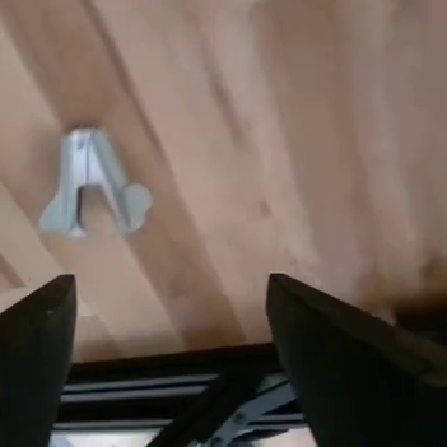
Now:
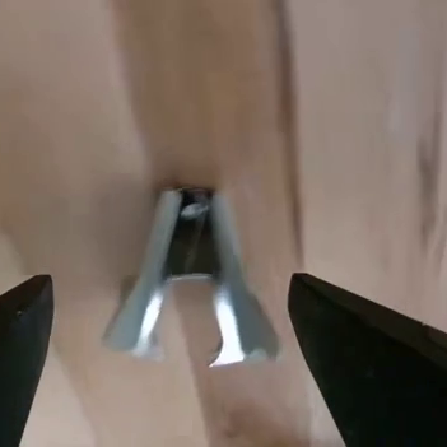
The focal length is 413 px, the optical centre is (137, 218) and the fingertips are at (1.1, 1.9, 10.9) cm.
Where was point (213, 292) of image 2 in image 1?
[104, 191]
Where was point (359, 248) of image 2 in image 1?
[200, 150]
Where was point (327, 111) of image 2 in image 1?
[144, 67]
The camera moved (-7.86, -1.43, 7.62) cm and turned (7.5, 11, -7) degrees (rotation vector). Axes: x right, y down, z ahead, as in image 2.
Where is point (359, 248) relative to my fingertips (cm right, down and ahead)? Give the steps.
In image 1: (200, 150)
Lens distortion: small
Without the rotation = (200, 150) rotated by (-7.5, -11, 7) degrees = (124, 208)
Shift in x = 124 - 359 = -235 px
Pixels from centre = 124 - 137 = -13 px
Depth = (focal length * move right - pixels from centre * move ahead) / shift = (413 * (-7.86) - (-13) * 7.62) / (-235) = (-3246.18 - (-99.06)) / (-235) = -3147.12 / (-235) = 13.4 cm
Right of the camera = (x - centre x) * depth / focal length = (359 - 137) * 13.4 / 413 = 7.2 cm
Down from the camera = (y - centre y) * depth / focal length = (248 - 218) * 13.4 / 413 = 1.0 cm
From the fingertips = (right, down, depth) - fingertips = (7.2, 1.0, 13.4) - (1.1, 1.9, 10.9) = (6.1, -0.9, 2.5) cm
If I closed now, would that point be between the fingertips? no
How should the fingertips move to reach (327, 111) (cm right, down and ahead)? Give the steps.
In image 1: (144, 67)
Lens distortion: small
Without the rotation = (144, 67) rotated by (-7.5, -11, 7) degrees = (80, 122)
Shift in x = 80 - 327 = -247 px
Pixels from centre = 80 - 137 = -57 px
Depth = (focal length * move right - pixels from centre * move ahead) / shift = (413 * (-7.86) - (-57) * 7.62) / (-247) = (-3246.18 - (-434.34)) / (-247) = -2811.84 / (-247) = 11.4 cm
Right of the camera = (x - centre x) * depth / focal length = (327 - 137) * 11.4 / 413 = 5.2 cm
Down from the camera = (y - centre y) * depth / focal length = (111 - 218) * 11.4 / 413 = -3.0 cm
From the fingertips = (right, down, depth) - fingertips = (5.2, -3.0, 11.4) - (1.1, 1.9, 10.9) = (4.1, -4.9, 0.5) cm
If I closed now, would that point be between the fingertips? no
